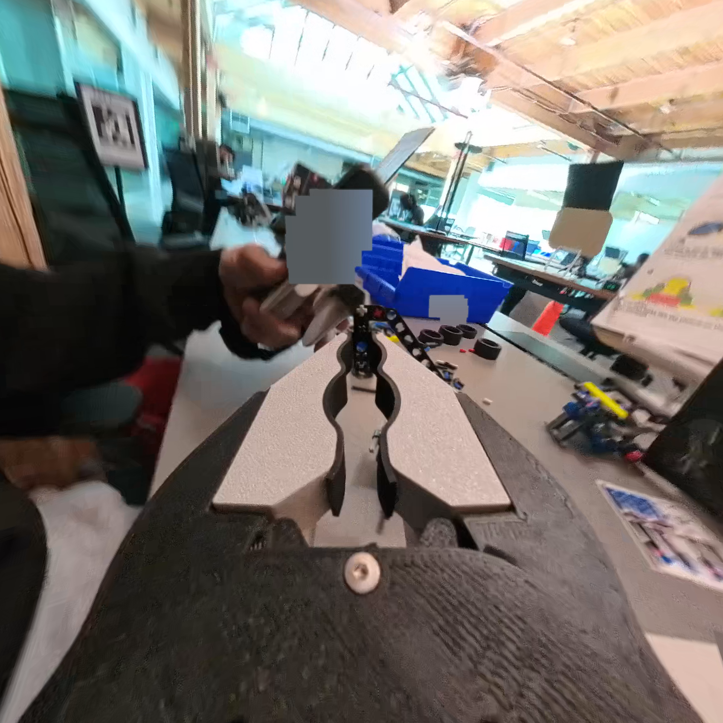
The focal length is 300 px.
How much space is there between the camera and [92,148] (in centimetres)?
84.3

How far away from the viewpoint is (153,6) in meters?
4.491

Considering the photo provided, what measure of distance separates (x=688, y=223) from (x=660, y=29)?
549.4 centimetres

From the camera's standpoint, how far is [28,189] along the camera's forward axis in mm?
946

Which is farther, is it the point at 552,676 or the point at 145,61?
the point at 145,61

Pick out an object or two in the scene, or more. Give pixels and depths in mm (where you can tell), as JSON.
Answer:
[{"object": "ceiling", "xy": [391, 70]}, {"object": "sleeve", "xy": [98, 313], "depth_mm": 240}]

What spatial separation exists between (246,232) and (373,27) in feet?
16.294

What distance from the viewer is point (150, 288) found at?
0.820 feet

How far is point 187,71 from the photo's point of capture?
369.4cm

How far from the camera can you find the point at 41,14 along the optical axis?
322.3 cm

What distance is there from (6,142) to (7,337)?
0.633 m

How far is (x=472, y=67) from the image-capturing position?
432.1 centimetres

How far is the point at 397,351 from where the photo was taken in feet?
0.377

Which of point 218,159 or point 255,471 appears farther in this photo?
point 218,159

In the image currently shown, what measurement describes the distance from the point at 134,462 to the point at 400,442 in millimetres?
663

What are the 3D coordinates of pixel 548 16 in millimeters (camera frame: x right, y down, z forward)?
(2110, -3895, 3423)

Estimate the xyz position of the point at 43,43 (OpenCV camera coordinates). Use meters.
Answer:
(-3.451, -3.451, 3.296)
